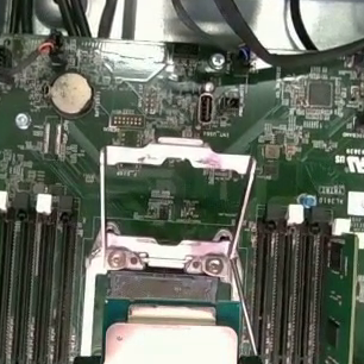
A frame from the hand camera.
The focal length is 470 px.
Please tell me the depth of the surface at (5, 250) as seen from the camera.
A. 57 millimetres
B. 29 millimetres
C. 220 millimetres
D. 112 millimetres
C.

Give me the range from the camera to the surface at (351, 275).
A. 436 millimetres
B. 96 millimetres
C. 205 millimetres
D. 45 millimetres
C.

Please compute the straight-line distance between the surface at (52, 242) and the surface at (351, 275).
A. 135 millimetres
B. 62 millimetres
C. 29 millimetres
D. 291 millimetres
A.

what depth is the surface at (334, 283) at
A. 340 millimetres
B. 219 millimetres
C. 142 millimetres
B.

